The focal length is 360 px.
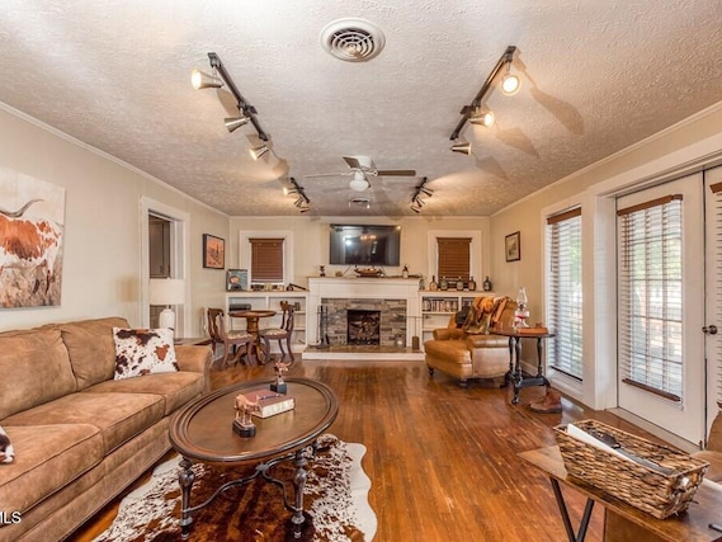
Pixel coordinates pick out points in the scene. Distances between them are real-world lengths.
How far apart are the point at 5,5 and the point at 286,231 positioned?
513cm

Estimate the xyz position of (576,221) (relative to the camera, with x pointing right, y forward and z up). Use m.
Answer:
(2.39, 4.03, 0.55)

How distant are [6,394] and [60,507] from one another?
2.67ft

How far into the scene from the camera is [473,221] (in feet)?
21.7

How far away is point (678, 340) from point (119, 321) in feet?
15.5

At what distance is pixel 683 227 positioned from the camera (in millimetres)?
2854

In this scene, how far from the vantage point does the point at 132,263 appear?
382cm

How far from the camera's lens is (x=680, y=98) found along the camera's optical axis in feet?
7.75

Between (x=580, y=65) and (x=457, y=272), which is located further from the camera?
(x=457, y=272)

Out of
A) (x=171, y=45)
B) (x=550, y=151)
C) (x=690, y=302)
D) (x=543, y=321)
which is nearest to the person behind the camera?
(x=171, y=45)

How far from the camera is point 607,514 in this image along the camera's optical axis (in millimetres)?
1395

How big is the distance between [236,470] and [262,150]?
2.29m

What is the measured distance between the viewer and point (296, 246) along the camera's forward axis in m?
6.70

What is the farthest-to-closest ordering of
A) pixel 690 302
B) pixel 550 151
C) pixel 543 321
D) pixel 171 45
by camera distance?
pixel 543 321, pixel 550 151, pixel 690 302, pixel 171 45

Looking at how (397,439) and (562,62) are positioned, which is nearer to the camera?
(562,62)

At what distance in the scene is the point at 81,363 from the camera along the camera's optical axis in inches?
101

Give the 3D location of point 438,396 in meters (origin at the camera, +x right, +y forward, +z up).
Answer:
(0.86, 4.03, -1.39)

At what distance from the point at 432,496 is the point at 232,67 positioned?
106 inches

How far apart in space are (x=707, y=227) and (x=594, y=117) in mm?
1167

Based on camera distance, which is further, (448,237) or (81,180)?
(448,237)

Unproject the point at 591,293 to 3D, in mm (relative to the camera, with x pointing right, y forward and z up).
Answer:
(2300, 3631, -228)

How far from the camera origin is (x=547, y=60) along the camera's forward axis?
1.95 metres

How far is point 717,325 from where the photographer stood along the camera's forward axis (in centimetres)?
260
